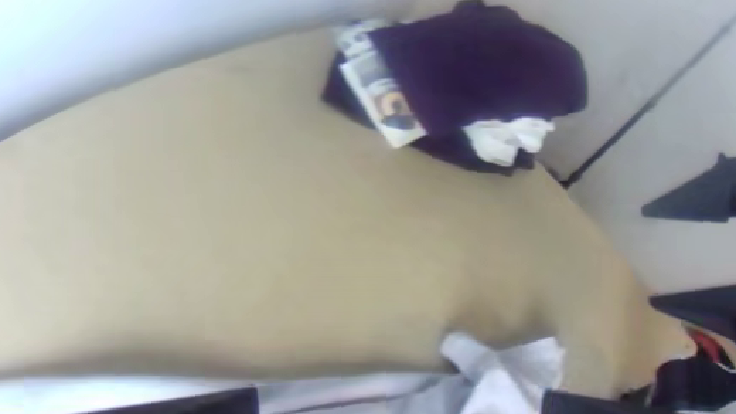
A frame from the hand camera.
[request] how far away is the spot at pixel x=246, y=292 from the camera in this shot
I need it in cm. Number only.
[reply] 41.1
[request] Say how much deeper the spot at pixel x=422, y=163 sits than the spot at pixel x=476, y=95. I need it in cm. Number only.
[reply] 7.9
[request] When you look at this photo, can you tell me which of the two, the spot at pixel x=139, y=162 or the spot at pixel x=446, y=399, is positioned farther away from the camera that took it?
[reply] spot at pixel x=139, y=162
[request] Find the real distance, not the image one, between the spot at pixel x=167, y=295 and the spot at pixel x=288, y=285. I need it in cm. Number only.
[reply] 10.9
